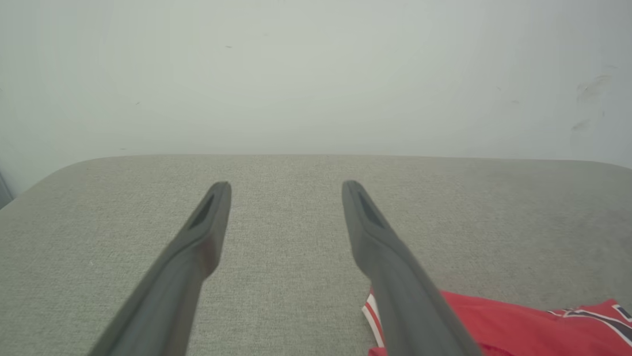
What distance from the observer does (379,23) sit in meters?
0.547

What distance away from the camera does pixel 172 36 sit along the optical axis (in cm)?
52.4

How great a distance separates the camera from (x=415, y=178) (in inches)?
17.17

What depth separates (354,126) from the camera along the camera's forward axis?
0.654 m

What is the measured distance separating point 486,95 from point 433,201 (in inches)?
16.19

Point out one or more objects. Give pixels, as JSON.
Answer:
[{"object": "garment", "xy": [534, 340]}]

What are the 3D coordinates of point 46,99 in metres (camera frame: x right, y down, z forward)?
(-0.598, -0.173, 0.565)

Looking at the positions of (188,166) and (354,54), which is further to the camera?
(354,54)

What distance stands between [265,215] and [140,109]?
0.463m

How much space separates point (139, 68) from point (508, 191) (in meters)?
0.700

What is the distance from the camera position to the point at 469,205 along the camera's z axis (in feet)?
1.237

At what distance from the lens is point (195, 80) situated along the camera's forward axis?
1.876 ft

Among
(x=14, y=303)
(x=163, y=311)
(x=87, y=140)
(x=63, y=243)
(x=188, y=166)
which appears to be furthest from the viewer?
(x=87, y=140)

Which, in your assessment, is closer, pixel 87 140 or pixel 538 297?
pixel 538 297

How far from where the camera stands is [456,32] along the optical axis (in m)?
0.571

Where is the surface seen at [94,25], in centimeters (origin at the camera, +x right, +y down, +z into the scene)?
(-43.4, -29.8, 50.0)

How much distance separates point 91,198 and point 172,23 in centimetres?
36.5

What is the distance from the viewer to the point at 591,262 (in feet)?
0.998
